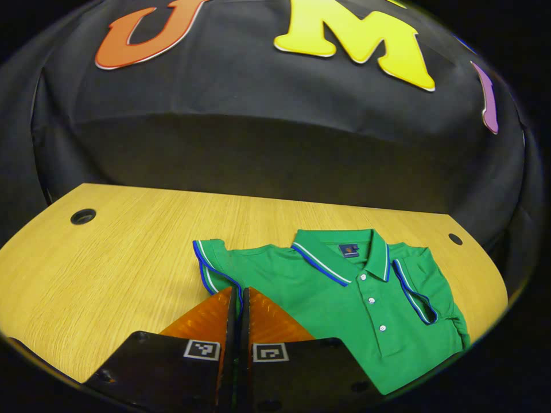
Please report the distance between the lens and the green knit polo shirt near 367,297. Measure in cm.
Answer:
It's about 18.9 cm away.
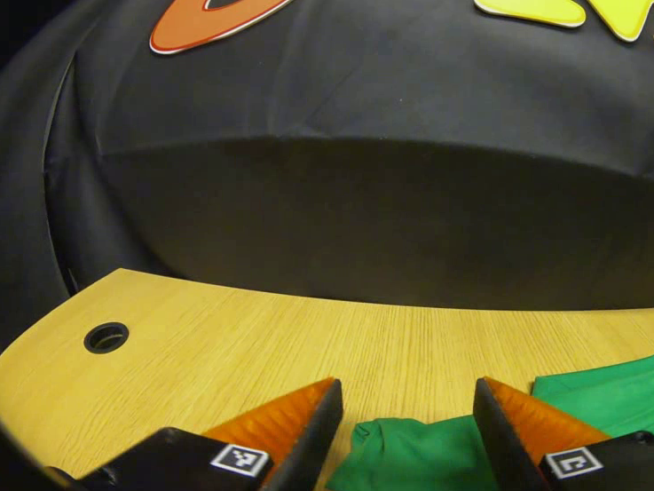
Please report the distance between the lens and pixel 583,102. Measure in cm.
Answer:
It's about 12.1 cm away.
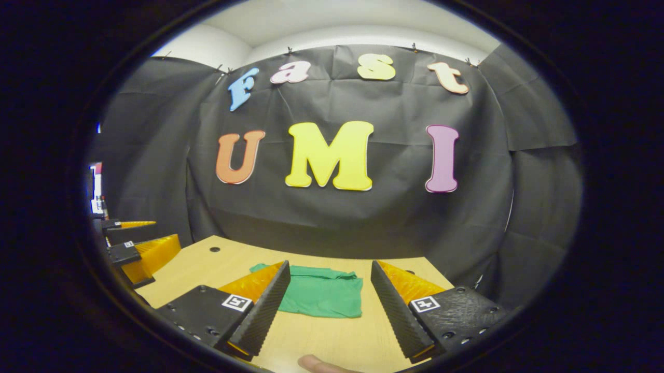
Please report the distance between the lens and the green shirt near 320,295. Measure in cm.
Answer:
It's about 42.1 cm away.
